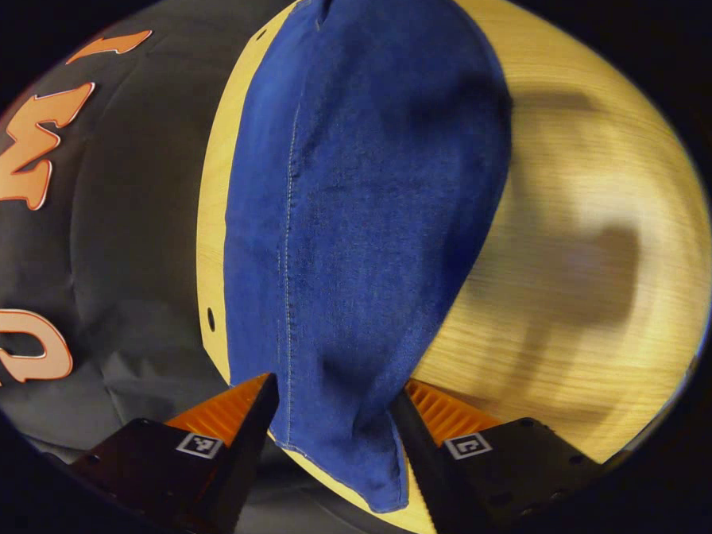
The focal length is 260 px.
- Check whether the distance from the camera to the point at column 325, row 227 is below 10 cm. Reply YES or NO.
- NO.
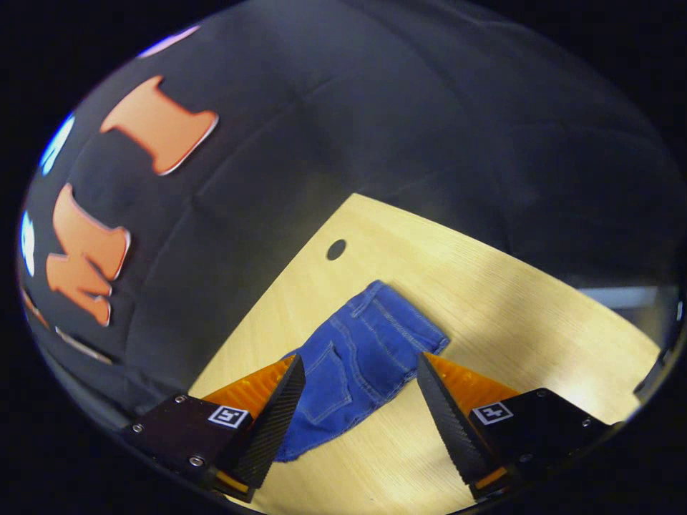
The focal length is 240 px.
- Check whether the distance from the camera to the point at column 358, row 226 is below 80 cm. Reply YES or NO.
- YES.
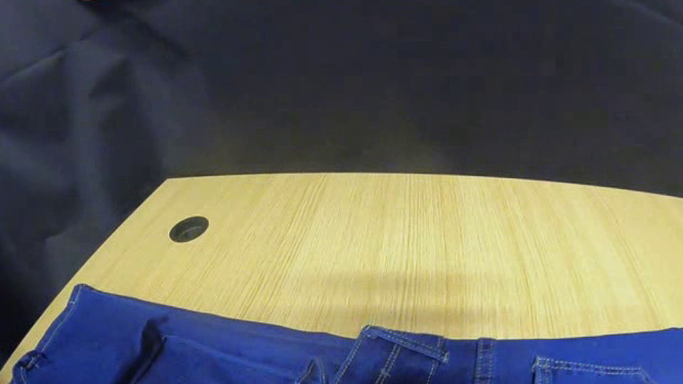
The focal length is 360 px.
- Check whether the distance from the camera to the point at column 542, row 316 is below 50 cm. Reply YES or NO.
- YES.
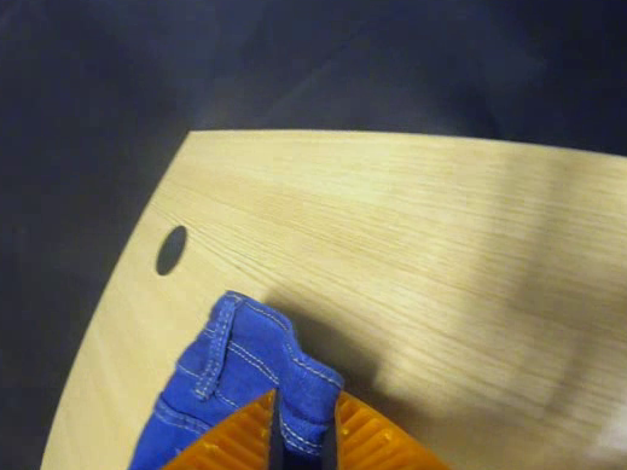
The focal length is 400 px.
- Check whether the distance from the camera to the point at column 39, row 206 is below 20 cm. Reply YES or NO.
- NO.
